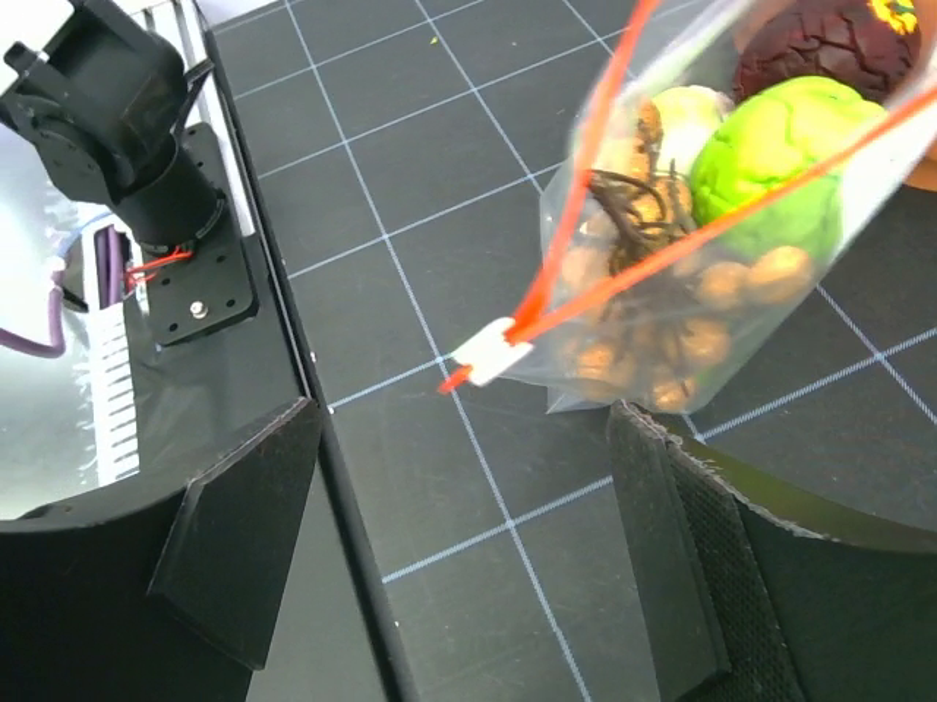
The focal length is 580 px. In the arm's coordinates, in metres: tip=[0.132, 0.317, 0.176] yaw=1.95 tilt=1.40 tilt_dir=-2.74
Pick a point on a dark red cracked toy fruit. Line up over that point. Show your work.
Dark red cracked toy fruit: pixel (838, 40)
Where the gripper would land: (513, 544)
Gap right in the image ≈ 0.145 m
Gap up in the image ≈ 0.156 m
Image right, in the arm's axes = (cos(yaw), sin(yaw)) = (cos(1.95), sin(1.95)) = (-0.370, 0.929)
Image up, in the arm's axes = (-sin(yaw), cos(yaw)) = (-0.929, -0.370)
Move = gap right × image right + gap up × image up = 0.145 × (-0.370, 0.929) + 0.156 × (-0.929, -0.370) = (-0.199, 0.077) m
Goal = tip + move = (0.132, 0.317) + (-0.199, 0.077) = (-0.067, 0.394) m
Length of the move = √((-0.199)² + 0.077²) = 0.213 m
Lined up to begin with (within 0.02 m)? 0.213 ≥ 0.02, so no
